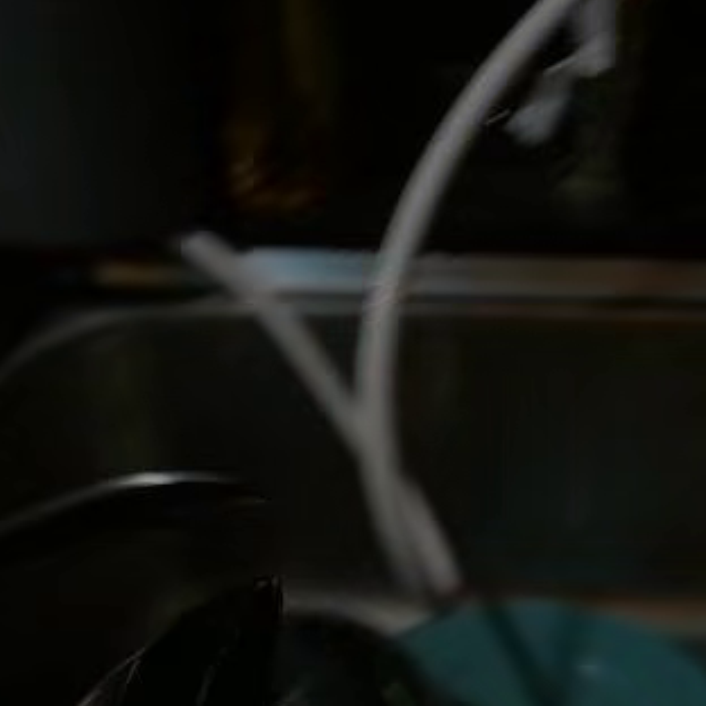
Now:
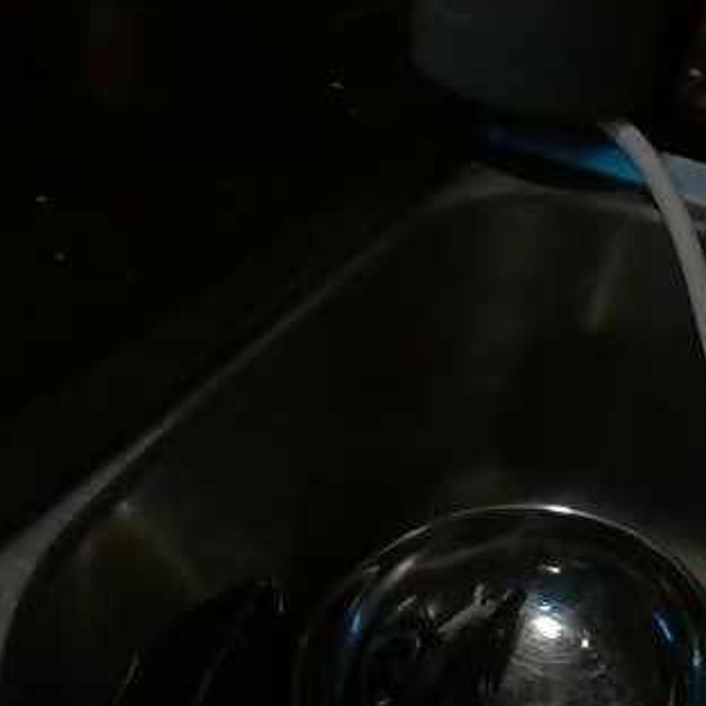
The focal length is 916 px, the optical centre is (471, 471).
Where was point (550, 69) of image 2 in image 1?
[97, 203]
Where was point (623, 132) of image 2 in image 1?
[189, 242]
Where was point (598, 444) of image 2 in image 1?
[277, 533]
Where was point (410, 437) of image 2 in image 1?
[80, 587]
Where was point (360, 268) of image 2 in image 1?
out of view
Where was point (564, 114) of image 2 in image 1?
[127, 240]
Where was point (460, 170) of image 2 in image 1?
[45, 317]
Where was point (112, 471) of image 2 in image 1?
out of view
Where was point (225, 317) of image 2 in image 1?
out of view
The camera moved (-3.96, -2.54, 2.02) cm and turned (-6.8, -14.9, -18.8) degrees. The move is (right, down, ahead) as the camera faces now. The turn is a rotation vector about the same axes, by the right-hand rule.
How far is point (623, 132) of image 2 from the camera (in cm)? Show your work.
Match in image 1: (189, 242)
Lens distortion: small
With the camera's turn undone = (189, 242) rotated by (6.8, 14.9, 18.8) degrees = (531, 92)
Parallax in x = 531 − 623 = -92 px
Pixels from centre = 531 − 471 = 60 px
Depth = (focal length × move right − pixels from centre × move ahead) ÷ parallax = (916 × (-3.96) − 60 × 2.02) ÷ (-92) = (-3627.36 − 121.2) ÷ (-92) = -3748.56 ÷ (-92) = 40.7 cm
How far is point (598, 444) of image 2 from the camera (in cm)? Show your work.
Match in image 1: (277, 533)
Lens distortion: small
With the camera's turn undone = (277, 533) rotated by (6.8, 14.9, 18.8) degrees = (522, 399)
Parallax in x = 522 − 598 = -76 px
Pixels from centre = 522 − 471 = 51 px
Depth = (focal length × move right − pixels from centre × move ahead) ÷ parallax = (916 × (-3.96) − 51 × 2.02) ÷ (-76) = (-3627.36 − 103.02) ÷ (-76) = -3730.38 ÷ (-76) = 49.1 cm
